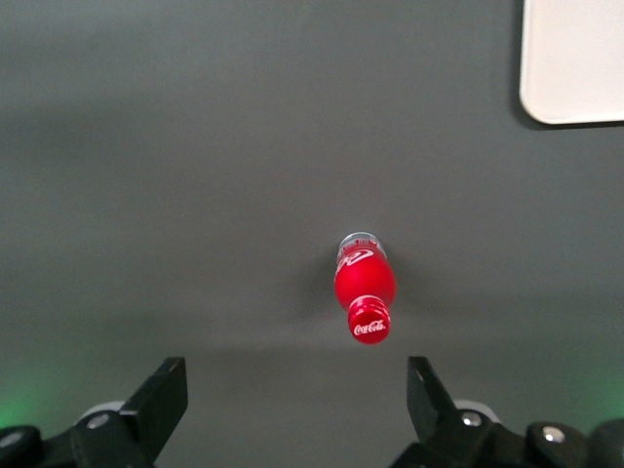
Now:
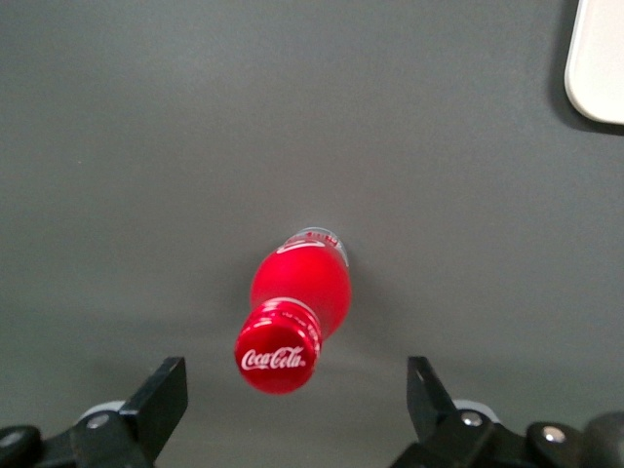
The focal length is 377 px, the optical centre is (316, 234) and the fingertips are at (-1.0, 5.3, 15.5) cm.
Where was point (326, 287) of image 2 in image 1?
[382, 281]
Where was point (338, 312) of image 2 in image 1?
[391, 294]
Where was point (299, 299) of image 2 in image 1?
[371, 293]
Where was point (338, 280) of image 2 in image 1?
[387, 275]
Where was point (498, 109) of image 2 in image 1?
[472, 118]
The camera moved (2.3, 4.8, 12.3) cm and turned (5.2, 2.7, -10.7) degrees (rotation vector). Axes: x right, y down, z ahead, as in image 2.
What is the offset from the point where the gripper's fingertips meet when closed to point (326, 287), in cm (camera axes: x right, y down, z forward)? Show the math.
In image 1: (382, 281)
Lens distortion: small
With the camera's turn undone = (382, 281) rotated by (-5.2, -2.7, 10.7) degrees = (352, 326)
Parallax in y = 326 - 287 = 39 px
Pixels from centre = 326 - 234 = 92 px
Depth = (focal length · move down - pixels from centre · move ahead) / parallax = (377 · 4.8 - 92 · 12.3) / 39 = (1809.6 - 1131.6) / 39 = 678 / 39 = 17.4 cm
Right of the camera = (x - centre x) · depth / focal length = (326 - 316) · 17.4 / 377 = 0.5 cm
Down from the camera = (y - centre y) · depth / focal length = (287 - 234) · 17.4 / 377 = 2.4 cm
Offset = (right, down, depth) - fingertips = (0.5, 2.4, 17.4) - (-1.0, 5.3, 15.5) = (1.5, -2.9, 1.9) cm
Would closing now pinch that exact spot? no
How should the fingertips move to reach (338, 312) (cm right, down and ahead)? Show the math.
In image 1: (391, 294)
Lens distortion: small
With the camera's turn undone = (391, 294) rotated by (-5.2, -2.7, 10.7) degrees = (358, 340)
Parallax in y = 340 - 312 = 28 px
Pixels from centre = 340 - 234 = 106 px
Depth = (focal length · move down - pixels from centre · move ahead) / parallax = (377 · 4.8 - 106 · 12.3) / 28 = (1809.6 - 1303.8) / 28 = 505.8 / 28 = 18.1 cm
Right of the camera = (x - centre x) · depth / focal length = (338 - 316) · 18.1 / 377 = 1.1 cm
Down from the camera = (y - centre y) · depth / focal length = (312 - 234) · 18.1 / 377 = 3.7 cm
Offset = (right, down, depth) - fingertips = (1.1, 3.7, 18.1) - (-1.0, 5.3, 15.5) = (2.1, -1.6, 2.6) cm
Would closing now pinch that exact spot? no
